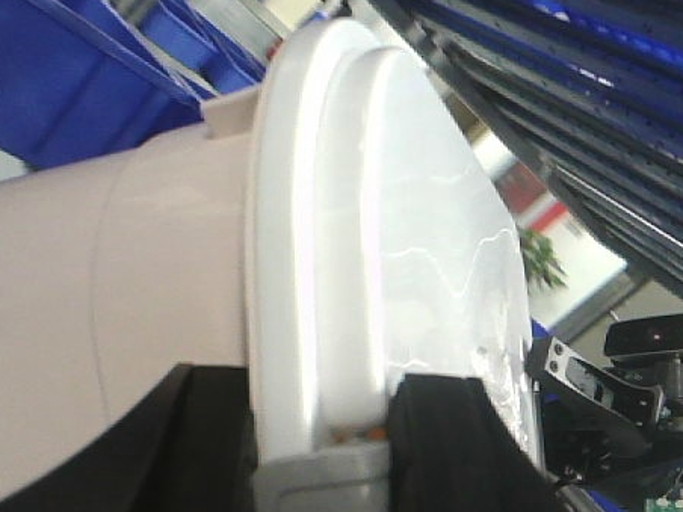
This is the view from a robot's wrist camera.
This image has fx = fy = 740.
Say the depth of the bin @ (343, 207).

0.12 meters

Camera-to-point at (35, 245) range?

0.18 meters

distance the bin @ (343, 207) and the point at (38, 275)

0.09 meters

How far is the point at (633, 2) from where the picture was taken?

0.70 meters

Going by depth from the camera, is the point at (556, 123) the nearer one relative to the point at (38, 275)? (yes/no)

no

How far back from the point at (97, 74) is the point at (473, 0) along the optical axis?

0.19 meters

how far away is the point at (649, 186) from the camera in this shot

1.18 meters

